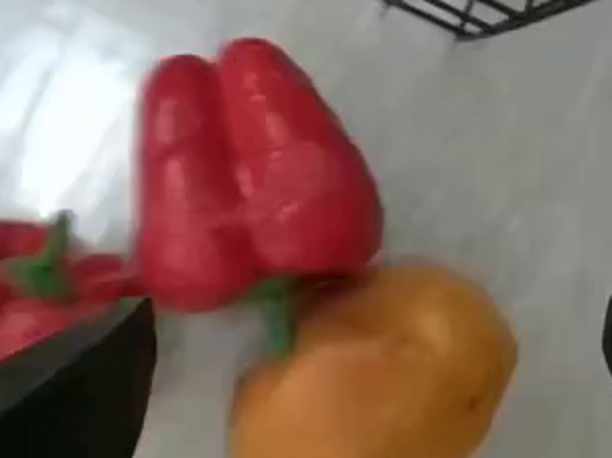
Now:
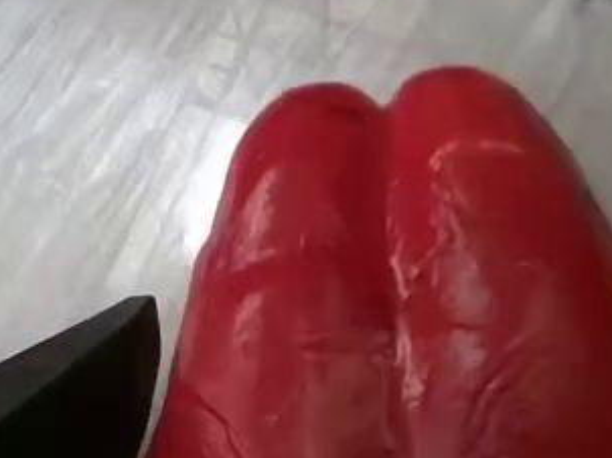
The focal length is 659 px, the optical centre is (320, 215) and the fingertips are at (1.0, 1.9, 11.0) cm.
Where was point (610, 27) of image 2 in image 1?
[398, 26]
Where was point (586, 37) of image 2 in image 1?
[384, 31]
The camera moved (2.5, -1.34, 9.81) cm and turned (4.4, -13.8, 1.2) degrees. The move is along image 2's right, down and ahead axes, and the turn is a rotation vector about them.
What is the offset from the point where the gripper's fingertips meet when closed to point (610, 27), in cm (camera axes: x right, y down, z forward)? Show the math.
In image 1: (398, 26)
Lens distortion: small
Without the rotation = (398, 26) rotated by (-4.4, 13.8, -1.2) degrees = (560, 67)
Shift in x = 560 - 610 = -50 px
Pixels from centre = 560 - 320 = 240 px
Depth = (focal length * move right - pixels from centre * move ahead) / shift = (659 * 2.5 - 240 * 9.81) / (-50) = (1647.5 - 2354.4) / (-50) = -706.9 / (-50) = 14.1 cm
Right of the camera = (x - centre x) * depth / focal length = (610 - 320) * 14.1 / 659 = 6.2 cm
Down from the camera = (y - centre y) * depth / focal length = (27 - 215) * 14.1 / 659 = -4.0 cm
Offset = (right, down, depth) - fingertips = (6.2, -4.0, 14.1) - (1.0, 1.9, 11.0) = (5.2, -5.9, 3.1) cm
Between the fingers? no
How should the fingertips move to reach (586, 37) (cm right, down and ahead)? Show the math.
In image 1: (384, 31)
Lens distortion: small
Without the rotation = (384, 31) rotated by (-4.4, 13.8, -1.2) degrees = (545, 73)
Shift in x = 545 - 586 = -41 px
Pixels from centre = 545 - 320 = 225 px
Depth = (focal length * move right - pixels from centre * move ahead) / shift = (659 * 2.5 - 225 * 9.81) / (-41) = (1647.5 - 2207.25) / (-41) = -559.75 / (-41) = 13.7 cm
Right of the camera = (x - centre x) * depth / focal length = (586 - 320) * 13.7 / 659 = 5.5 cm
Down from the camera = (y - centre y) * depth / focal length = (37 - 215) * 13.7 / 659 = -3.7 cm
Offset = (right, down, depth) - fingertips = (5.5, -3.7, 13.7) - (1.0, 1.9, 11.0) = (4.5, -5.6, 2.7) cm
Between the fingers? no
